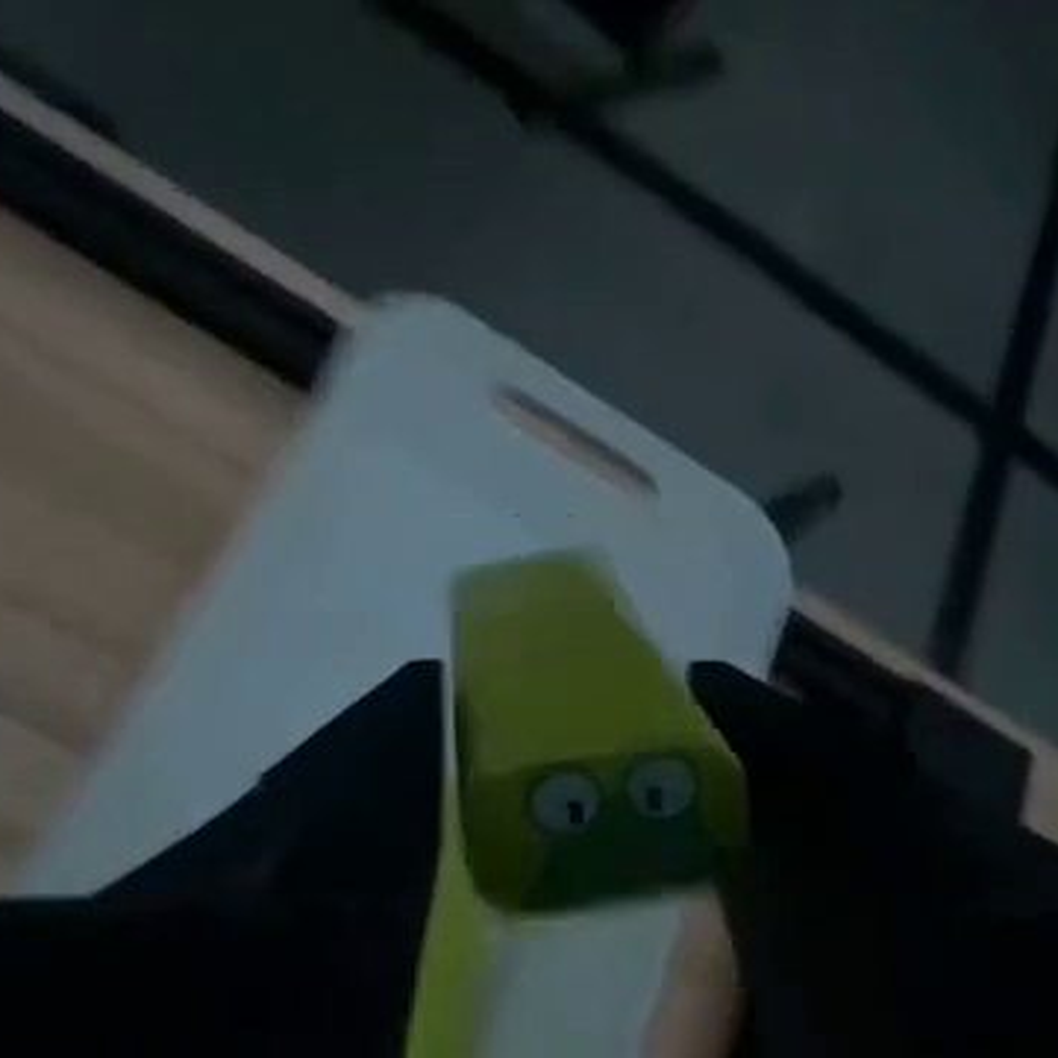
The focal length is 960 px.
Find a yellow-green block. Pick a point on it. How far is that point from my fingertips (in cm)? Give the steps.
Where the fingertips would meet: pixel (573, 697), depth ≈ 10.9 cm
Yellow-green block: pixel (568, 747), depth ≈ 8.2 cm
Ahead = object depth − fingertip depth = 8.2 − 10.9 = -2.7 cm
Right of the fingertips ≈ -0.3 cm
Down from the fingertips ≈ 0.0 cm
Total distance = √(ahead² + right² + down²) = √((-2.7)² + (-0.3)² + 0.0²) = 2.7 cm
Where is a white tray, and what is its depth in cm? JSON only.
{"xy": [412, 504], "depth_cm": 26.8}
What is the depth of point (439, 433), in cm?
26.8
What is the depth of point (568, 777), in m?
0.080
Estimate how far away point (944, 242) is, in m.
1.765
